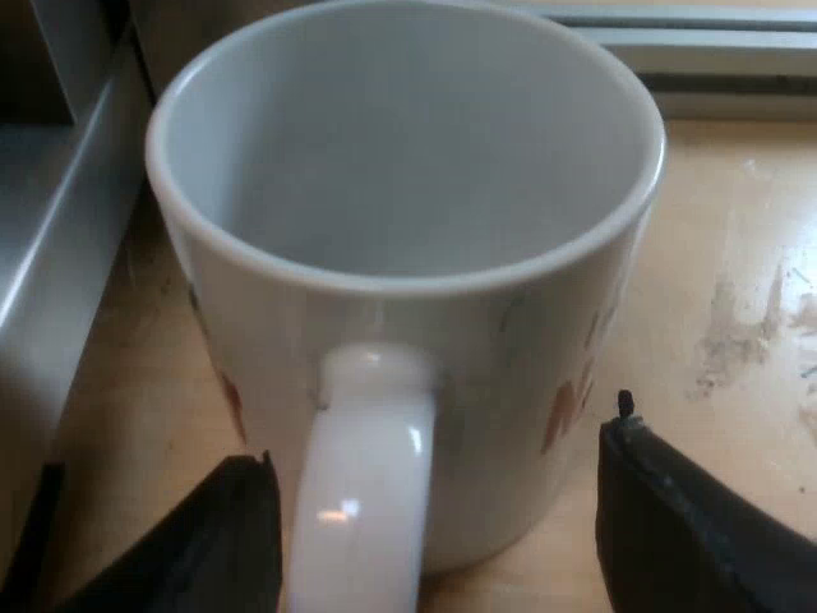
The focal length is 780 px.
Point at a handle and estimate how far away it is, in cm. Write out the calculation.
Position in the image: (355, 556)
Edges: (302, 474), (428, 487)
Size in the image = sqrt((428 - 302)^2 + (487 - 474)^2) = 127 px
Physical size ≈ 1.6 cm
Distance = focal length * physical size / size in the image = 780 * 1.6 / 127 = 9.8 cm
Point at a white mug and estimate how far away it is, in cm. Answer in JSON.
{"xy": [404, 188], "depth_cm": 18.1}
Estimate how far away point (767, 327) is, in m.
0.224
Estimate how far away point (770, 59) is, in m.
0.269
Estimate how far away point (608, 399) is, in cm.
20.6
